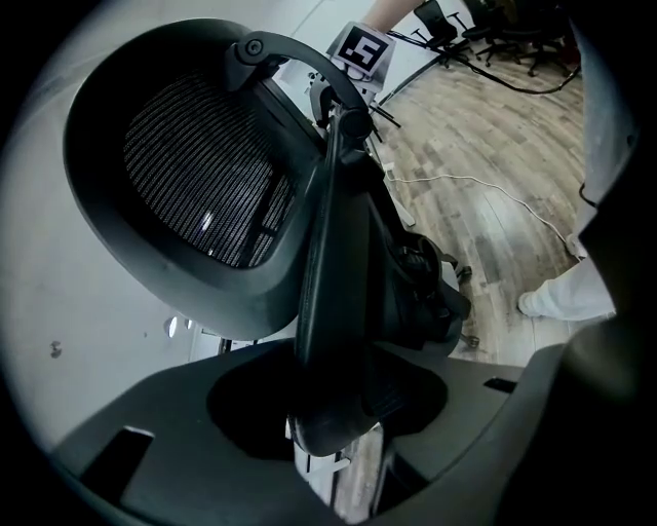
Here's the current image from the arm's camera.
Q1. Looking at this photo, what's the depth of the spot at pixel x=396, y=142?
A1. The spot at pixel x=396, y=142 sits about 158 cm away.

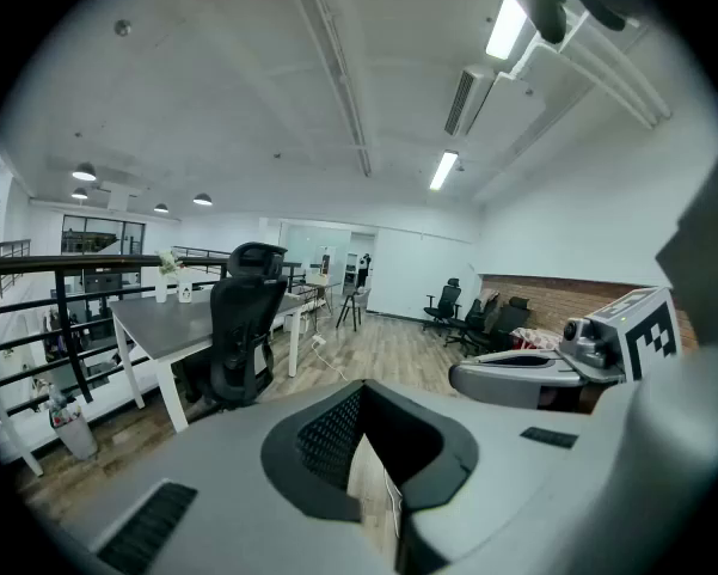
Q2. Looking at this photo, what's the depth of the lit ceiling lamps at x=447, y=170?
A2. The lit ceiling lamps at x=447, y=170 sits about 232 cm away.

